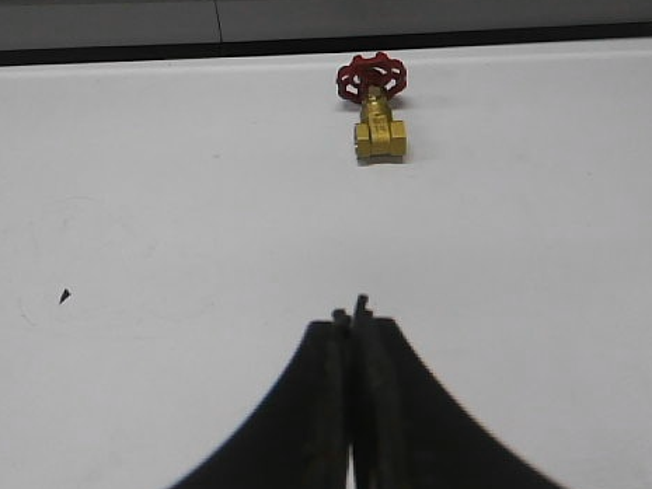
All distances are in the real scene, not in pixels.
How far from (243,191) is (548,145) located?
0.217 m

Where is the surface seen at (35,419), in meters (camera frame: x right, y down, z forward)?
(-0.147, 0.089, 0.363)

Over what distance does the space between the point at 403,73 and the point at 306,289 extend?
7.12 inches

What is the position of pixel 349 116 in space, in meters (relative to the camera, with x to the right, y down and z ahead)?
(0.018, -0.095, 0.505)

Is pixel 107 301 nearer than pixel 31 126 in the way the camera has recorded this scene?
Yes

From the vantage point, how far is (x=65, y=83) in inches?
21.09

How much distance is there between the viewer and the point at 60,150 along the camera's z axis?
0.489m

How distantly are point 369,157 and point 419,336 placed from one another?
0.145 meters

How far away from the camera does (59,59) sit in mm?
553

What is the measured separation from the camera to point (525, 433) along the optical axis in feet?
1.146

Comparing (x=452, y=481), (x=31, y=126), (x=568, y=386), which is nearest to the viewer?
(x=452, y=481)

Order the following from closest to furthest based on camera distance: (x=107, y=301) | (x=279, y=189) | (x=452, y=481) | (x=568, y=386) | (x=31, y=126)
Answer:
(x=452, y=481) → (x=568, y=386) → (x=107, y=301) → (x=279, y=189) → (x=31, y=126)

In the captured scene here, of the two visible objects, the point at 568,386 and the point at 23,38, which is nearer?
the point at 568,386

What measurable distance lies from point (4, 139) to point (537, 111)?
0.387 metres

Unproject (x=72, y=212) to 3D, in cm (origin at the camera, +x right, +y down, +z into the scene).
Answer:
(-16.4, -2.1, 45.2)

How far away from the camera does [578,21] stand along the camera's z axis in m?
0.552

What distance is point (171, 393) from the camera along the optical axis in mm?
370

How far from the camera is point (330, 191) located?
0.458 m

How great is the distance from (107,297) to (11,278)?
0.200 feet

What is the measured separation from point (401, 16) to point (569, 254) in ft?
0.787

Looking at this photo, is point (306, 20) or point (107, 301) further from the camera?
point (306, 20)

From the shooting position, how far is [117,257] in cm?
42.8

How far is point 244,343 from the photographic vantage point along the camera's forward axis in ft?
1.269
